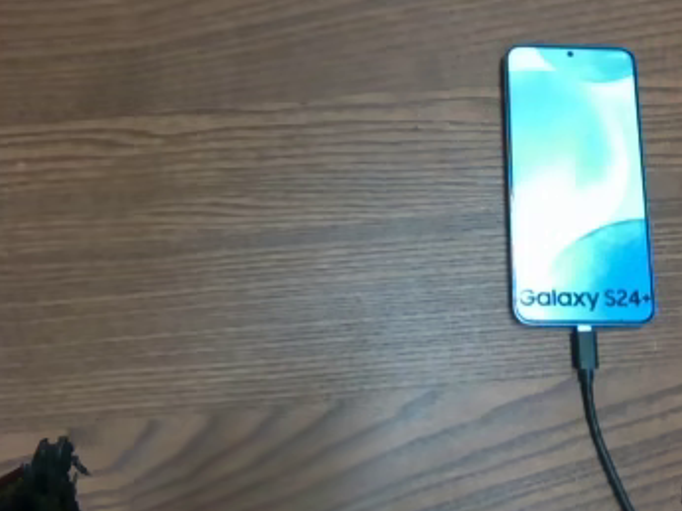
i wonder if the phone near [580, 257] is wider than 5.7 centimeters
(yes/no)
yes

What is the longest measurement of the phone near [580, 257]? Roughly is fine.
16 centimeters

